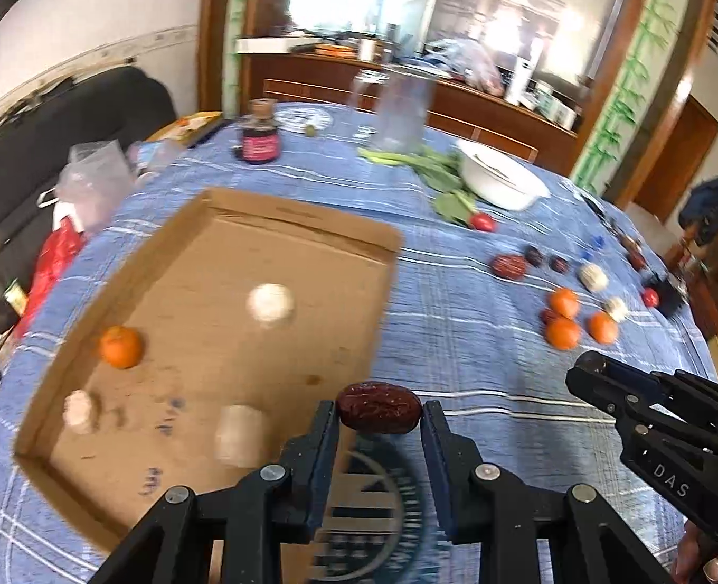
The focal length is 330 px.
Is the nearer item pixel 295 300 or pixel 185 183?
pixel 295 300

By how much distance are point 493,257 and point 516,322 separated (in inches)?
3.18

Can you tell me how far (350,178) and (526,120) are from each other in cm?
75.4

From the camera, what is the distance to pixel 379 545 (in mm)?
144

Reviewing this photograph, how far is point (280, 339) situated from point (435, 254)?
0.184m

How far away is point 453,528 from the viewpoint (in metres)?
0.056

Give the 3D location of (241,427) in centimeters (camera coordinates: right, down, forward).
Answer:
(-6.6, 7.2, 15.7)

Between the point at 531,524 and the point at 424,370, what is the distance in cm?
18.4

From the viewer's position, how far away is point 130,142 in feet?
2.766

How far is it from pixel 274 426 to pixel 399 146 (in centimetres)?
42.4

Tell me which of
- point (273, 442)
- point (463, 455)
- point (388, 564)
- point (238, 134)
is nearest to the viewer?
point (463, 455)

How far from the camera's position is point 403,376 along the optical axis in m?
0.226

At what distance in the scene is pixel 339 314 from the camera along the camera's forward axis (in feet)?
0.831

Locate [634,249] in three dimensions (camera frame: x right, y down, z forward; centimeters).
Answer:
(51.0, -9.6, 44.1)

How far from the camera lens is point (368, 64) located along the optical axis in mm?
838

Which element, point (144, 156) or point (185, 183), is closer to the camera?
point (185, 183)

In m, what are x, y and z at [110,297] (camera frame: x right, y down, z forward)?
(-0.196, -0.001, 0.201)

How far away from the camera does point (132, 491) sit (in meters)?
0.134

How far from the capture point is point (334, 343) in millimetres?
234

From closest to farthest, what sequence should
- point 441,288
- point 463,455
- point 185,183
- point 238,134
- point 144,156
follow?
point 463,455 < point 441,288 < point 185,183 < point 238,134 < point 144,156

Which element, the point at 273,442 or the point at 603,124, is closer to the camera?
the point at 273,442

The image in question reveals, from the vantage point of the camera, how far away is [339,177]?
0.409 m

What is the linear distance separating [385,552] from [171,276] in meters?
0.270
